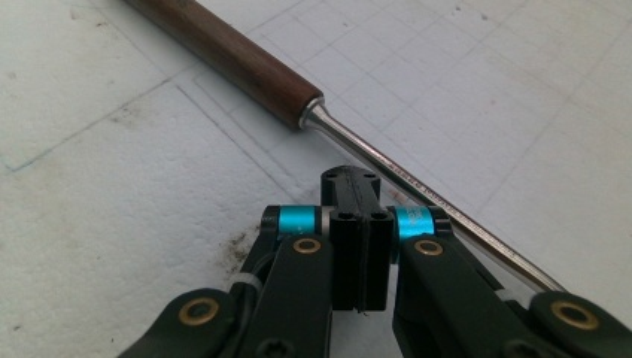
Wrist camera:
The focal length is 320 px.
[request] What's the distance to the surface at [595, 237] from the camera position?
[reply] 11.7 centimeters
[request] Compute the norm of the vector from the surface at [441, 214] to the surface at [455, 266].
[reply] 1.9 centimeters
[request] How far away does the surface at [249, 273] sit from the point where this was shot?
[reply] 6.5 centimeters
[request] Which is farther from the spot the photo was taken from, the surface at [441, 214] or the surface at [227, 218]?
[reply] the surface at [227, 218]
[request] Could you work out the distance between the surface at [187, 252] and the surface at [249, 273]?
[reply] 4.7 centimeters
[request] Work out how far the surface at [197, 299] is from the camera's viewpoint.
[reply] 5.5 centimeters
[request] Q: distance between the surface at [227, 218] and the surface at [197, 299]?
[reply] 5.5 centimeters
[request] Is the camera more than 7.2 centimeters away from the surface at [187, 252]?
[reply] yes
